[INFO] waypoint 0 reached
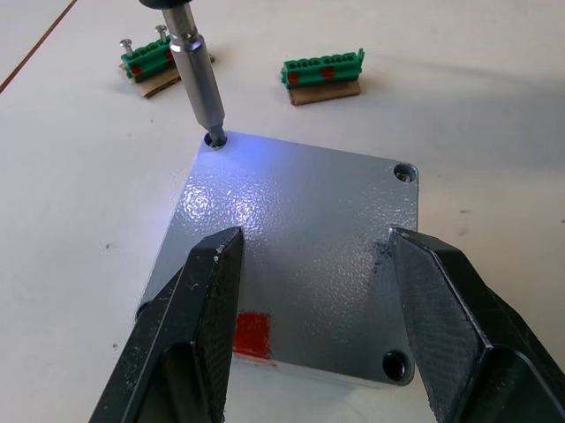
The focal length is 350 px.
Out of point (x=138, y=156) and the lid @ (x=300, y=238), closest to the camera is the lid @ (x=300, y=238).
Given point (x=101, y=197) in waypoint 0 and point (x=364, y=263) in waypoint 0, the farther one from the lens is point (x=101, y=197) in waypoint 0.
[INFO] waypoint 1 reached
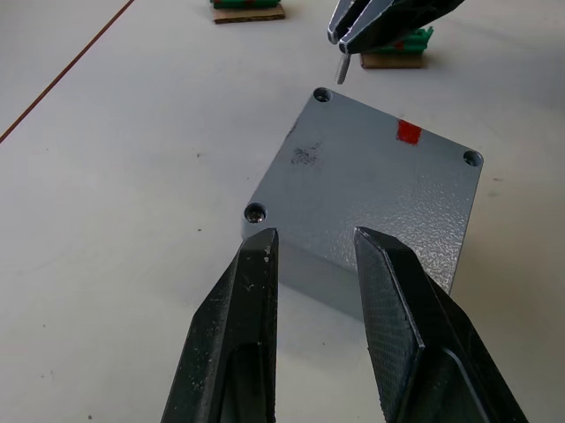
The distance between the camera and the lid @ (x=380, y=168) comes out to 14 centimeters.
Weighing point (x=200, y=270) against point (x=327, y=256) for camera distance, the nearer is point (x=327, y=256).
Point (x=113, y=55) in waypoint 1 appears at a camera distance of 22 centimeters.
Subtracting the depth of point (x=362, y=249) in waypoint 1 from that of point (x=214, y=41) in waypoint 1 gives 13 centimeters.
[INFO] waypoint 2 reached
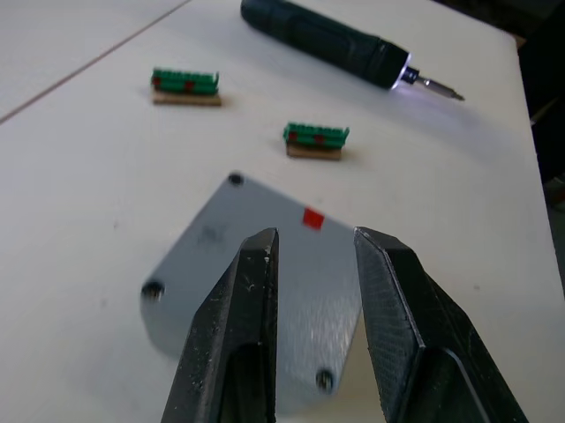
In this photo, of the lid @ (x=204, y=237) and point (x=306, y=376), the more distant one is the lid @ (x=204, y=237).
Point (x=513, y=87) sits 44 centimeters from the camera.
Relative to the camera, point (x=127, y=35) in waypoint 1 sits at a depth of 22 centimeters.
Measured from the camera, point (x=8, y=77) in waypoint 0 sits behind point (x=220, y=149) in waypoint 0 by 9 centimeters.
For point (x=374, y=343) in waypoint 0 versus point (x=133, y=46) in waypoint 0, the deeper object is point (x=133, y=46) in waypoint 0.
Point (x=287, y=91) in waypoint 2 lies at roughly 30 centimeters from the camera.
